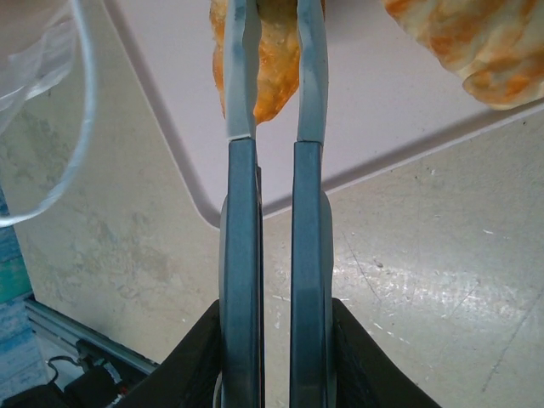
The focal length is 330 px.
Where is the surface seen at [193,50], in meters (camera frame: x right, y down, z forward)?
(-0.065, -0.125, 0.273)

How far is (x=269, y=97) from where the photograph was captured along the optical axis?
0.157 m

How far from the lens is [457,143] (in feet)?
0.584

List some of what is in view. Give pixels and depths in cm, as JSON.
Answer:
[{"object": "tray", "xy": [408, 102], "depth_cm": 19.7}]

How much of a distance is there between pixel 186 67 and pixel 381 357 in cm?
27.9

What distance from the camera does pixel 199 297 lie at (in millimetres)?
363

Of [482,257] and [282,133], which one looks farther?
[282,133]

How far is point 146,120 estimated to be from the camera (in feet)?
1.089

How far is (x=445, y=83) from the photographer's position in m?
0.185

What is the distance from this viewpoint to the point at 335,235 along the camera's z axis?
25.1 cm

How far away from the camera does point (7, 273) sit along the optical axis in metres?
0.669

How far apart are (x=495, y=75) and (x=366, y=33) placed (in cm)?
8.4

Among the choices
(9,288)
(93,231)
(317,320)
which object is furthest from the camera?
(9,288)

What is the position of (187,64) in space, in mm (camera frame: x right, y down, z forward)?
(-72, -117, 280)

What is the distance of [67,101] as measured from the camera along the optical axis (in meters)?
0.401

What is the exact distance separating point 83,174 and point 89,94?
0.353ft

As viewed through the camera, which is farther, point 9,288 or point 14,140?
point 9,288

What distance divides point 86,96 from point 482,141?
392 mm
